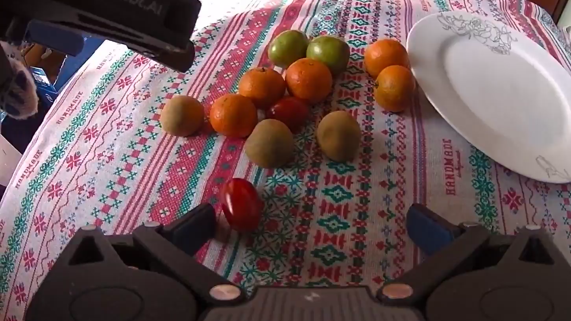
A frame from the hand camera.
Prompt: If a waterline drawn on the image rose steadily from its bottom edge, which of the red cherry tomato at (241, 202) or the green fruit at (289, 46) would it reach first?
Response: The red cherry tomato.

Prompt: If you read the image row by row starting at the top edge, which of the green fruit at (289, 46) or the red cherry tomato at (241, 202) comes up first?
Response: The green fruit.

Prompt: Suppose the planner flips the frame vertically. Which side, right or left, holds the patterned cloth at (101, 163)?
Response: Left.

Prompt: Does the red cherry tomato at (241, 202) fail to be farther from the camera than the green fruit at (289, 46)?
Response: Yes.

